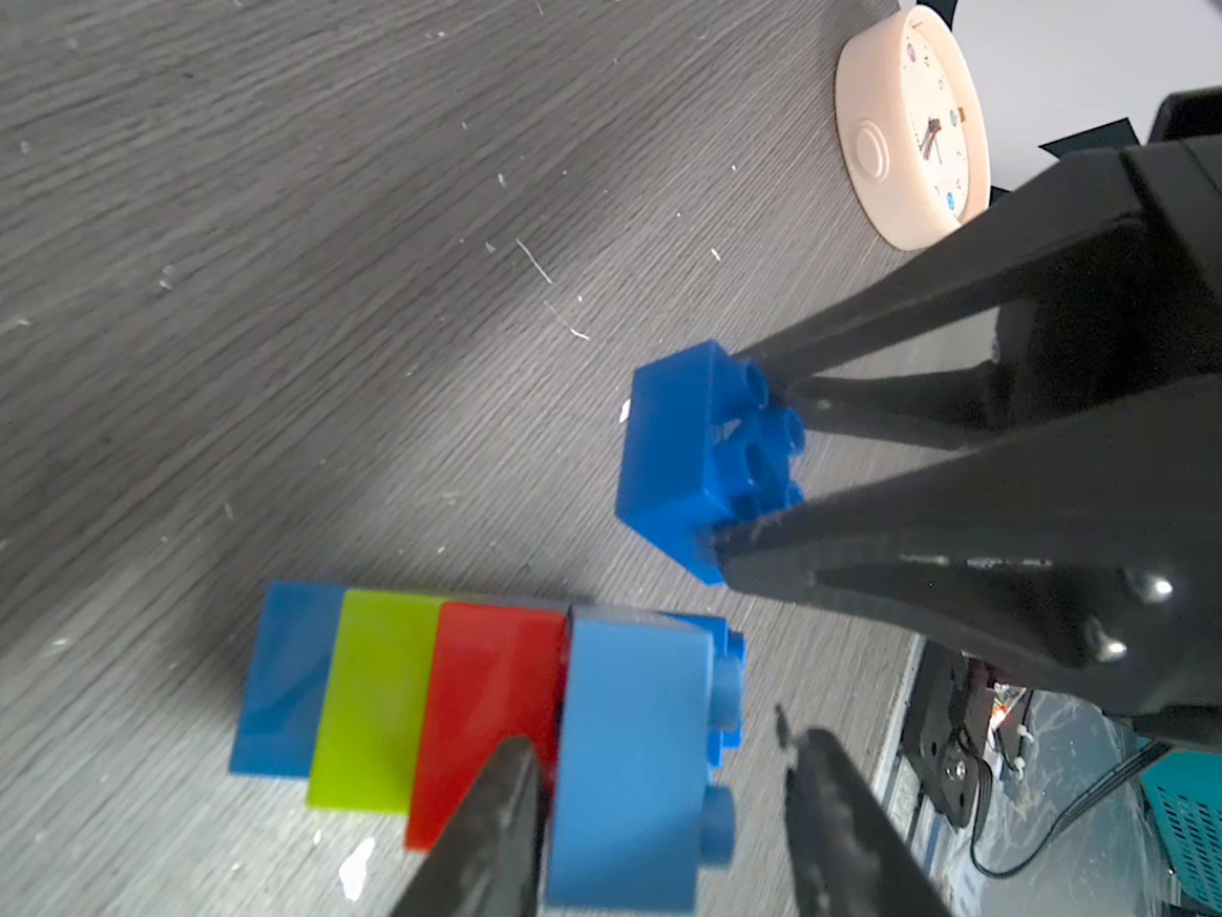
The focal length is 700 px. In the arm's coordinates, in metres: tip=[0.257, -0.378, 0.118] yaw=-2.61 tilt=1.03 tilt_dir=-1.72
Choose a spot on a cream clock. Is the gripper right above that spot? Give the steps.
Cream clock: pixel (914, 130)
Spot straight below the gripper: (654, 774)
Error right in the picture: about 0.248 m
Error up in the picture: about 0.230 m
Picture right, in the arm's axes = (cos(yaw), sin(yaw)) = (cos(-2.61), sin(-2.61)) = (-0.862, -0.507)
Picture up, in the arm's axes = (-sin(yaw), cos(yaw)) = (0.507, -0.862)
Move = error right * picture right + error up * picture up = 0.248 * (-0.862, -0.507) + 0.230 * (0.507, -0.862) = (-0.097, -0.324) m
Target = tip + move = (0.257, -0.378) + (-0.097, -0.324) = (0.160, -0.702) m
Length of the move = sqrt((-0.097)^2 + (-0.324)^2) = 0.338 m
Lined up (within 0.02 m)? 0.338 >= 0.02, so no
